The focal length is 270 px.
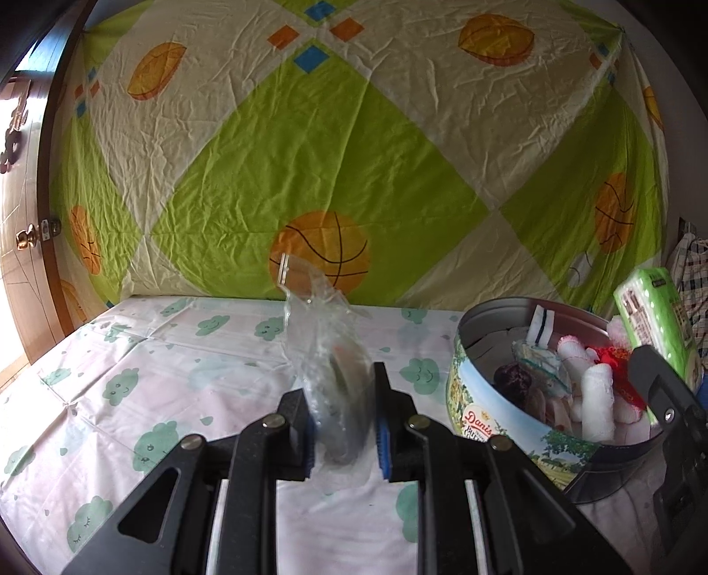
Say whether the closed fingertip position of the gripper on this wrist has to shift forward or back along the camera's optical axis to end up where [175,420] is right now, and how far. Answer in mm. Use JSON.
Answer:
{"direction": "forward", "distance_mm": 67}

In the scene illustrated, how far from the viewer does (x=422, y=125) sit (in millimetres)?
283

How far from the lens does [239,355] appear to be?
30.4cm

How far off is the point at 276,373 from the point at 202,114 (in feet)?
1.252

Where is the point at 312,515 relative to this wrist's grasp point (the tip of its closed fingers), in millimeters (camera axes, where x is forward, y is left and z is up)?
(3, 21, -103)

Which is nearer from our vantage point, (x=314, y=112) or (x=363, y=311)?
(x=314, y=112)

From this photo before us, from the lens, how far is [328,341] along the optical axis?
0.093 m

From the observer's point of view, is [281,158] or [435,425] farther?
[281,158]

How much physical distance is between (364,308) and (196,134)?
38.1cm

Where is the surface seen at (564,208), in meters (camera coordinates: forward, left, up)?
(0.321, -0.365, 0.157)

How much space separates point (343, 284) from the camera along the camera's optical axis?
406 millimetres

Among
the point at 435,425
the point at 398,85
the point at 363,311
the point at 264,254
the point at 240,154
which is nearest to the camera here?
the point at 435,425

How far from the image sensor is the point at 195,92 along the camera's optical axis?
0.271 m

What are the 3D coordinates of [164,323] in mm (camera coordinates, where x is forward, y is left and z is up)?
(366, 294, -35)

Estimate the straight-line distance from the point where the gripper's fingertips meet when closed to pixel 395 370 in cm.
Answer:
16.9

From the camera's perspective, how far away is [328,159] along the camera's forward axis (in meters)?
0.312

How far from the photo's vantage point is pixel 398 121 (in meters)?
0.284

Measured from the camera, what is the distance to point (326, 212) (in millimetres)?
344

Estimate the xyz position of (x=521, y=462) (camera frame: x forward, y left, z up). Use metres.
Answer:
(0.054, -0.050, -0.045)

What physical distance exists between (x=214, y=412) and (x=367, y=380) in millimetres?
190

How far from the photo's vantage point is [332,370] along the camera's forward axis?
0.086 metres

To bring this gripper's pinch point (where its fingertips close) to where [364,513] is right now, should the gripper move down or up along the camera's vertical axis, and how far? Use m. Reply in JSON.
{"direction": "down", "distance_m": 0.102}

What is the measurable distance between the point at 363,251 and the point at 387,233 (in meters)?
0.042

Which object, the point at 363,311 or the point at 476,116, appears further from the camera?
the point at 363,311

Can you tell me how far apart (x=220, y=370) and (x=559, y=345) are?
1.284ft

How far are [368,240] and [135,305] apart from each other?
1.555ft

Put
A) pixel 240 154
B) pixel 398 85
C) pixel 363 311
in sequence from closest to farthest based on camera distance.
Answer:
pixel 398 85 → pixel 240 154 → pixel 363 311
